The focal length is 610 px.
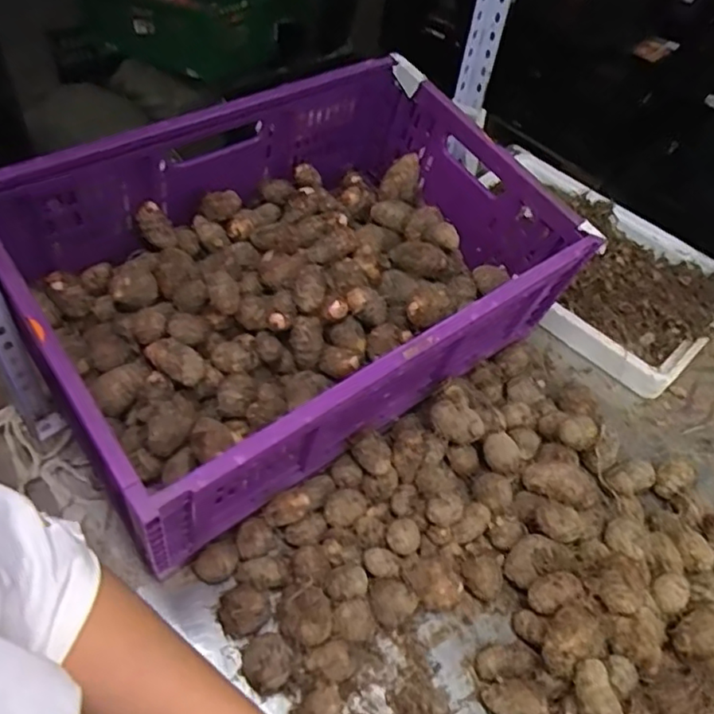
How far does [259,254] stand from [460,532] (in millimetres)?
415

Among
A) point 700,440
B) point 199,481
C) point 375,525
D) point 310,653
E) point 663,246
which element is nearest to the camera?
point 199,481

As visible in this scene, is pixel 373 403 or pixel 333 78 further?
pixel 333 78

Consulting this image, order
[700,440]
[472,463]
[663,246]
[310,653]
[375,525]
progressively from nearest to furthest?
[310,653], [375,525], [472,463], [700,440], [663,246]

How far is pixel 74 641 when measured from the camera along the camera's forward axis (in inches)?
14.21

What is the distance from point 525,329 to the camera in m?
0.851

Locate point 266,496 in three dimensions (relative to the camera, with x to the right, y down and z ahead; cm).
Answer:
(-10.1, 15.4, 67.1)

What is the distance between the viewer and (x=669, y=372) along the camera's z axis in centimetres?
85.5

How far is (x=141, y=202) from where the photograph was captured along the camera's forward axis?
29.01 inches

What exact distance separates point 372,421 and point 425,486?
97 millimetres

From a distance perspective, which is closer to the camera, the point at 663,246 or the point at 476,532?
the point at 476,532

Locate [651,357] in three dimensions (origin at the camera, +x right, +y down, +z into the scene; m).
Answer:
(0.424, -0.001, 0.896)

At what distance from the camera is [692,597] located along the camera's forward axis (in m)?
0.666

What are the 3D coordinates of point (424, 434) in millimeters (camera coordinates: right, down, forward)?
(82, 94, 746)

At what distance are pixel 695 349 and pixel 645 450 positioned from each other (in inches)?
6.90

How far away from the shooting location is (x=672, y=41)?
2147 mm

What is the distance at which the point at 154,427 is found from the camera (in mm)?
633

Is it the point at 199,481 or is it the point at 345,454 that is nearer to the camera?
the point at 199,481

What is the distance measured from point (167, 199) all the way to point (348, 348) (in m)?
0.300

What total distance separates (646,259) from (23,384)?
2.910ft

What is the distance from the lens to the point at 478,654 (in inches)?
24.41

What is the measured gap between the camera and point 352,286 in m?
0.770

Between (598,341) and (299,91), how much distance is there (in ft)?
1.726
